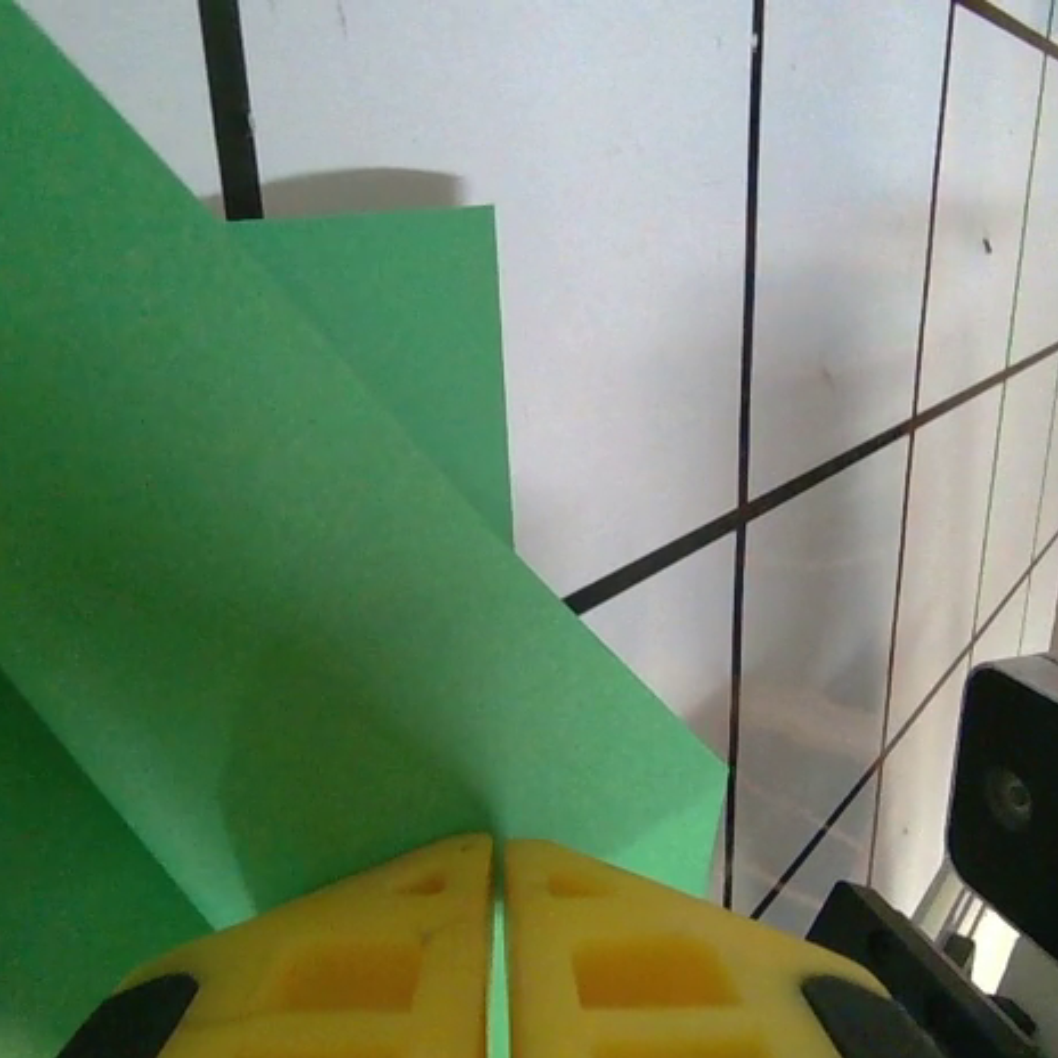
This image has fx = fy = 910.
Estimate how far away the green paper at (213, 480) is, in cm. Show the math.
True size: about 3.5 cm
Endpoints: (4, 668), (346, 363)
Size in the image = sqrt((346 - 4)^2 + (668 - 363)^2) = 458 px
Distance from the camera = focal length * true size / size in the image = 910 * 3.5 / 458 = 7.0 cm
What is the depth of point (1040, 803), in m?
0.136
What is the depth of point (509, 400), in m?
0.111
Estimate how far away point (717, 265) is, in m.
0.144
